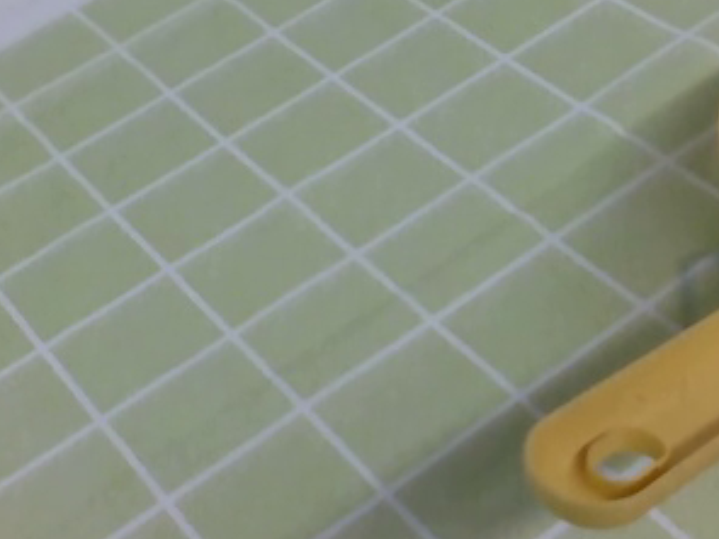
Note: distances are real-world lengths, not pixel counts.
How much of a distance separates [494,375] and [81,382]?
0.497 ft

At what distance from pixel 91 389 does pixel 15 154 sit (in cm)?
15.7

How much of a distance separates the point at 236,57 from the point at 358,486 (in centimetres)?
25.5

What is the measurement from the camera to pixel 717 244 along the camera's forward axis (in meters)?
0.49

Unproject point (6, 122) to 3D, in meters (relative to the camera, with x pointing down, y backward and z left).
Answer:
(-0.067, -0.659, 0.161)

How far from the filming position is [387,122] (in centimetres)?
60.4

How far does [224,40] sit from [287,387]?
22.0cm

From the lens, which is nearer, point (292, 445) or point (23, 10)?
point (292, 445)

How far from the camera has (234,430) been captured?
501mm

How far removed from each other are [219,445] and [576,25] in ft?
0.76

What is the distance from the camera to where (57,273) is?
0.58 meters

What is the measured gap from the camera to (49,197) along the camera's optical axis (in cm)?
61.3

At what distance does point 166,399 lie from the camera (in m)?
0.52

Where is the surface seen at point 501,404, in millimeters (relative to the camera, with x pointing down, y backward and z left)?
(44, -485, -46)

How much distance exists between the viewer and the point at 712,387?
0.37 metres

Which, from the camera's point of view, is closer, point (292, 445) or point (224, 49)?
point (292, 445)

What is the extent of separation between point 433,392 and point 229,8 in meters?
0.27

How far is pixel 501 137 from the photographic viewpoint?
57.9cm

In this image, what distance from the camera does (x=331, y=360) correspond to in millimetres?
516

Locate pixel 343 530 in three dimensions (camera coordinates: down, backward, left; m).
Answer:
(0.082, -0.463, 0.005)
